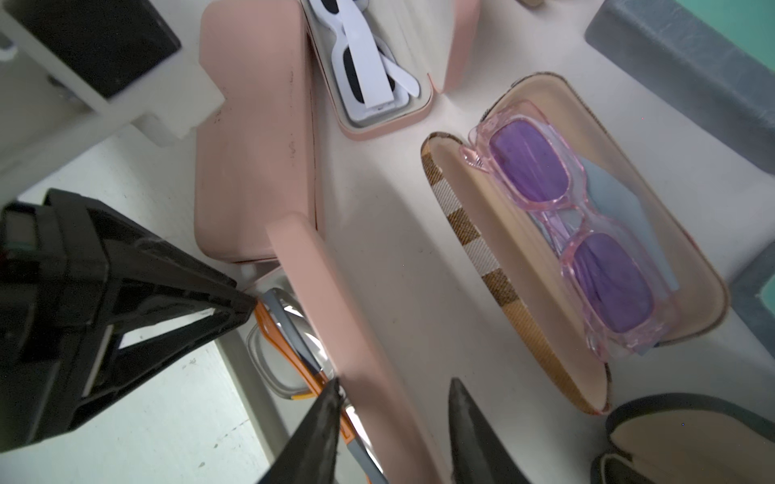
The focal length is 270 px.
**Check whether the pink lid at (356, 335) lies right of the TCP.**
no

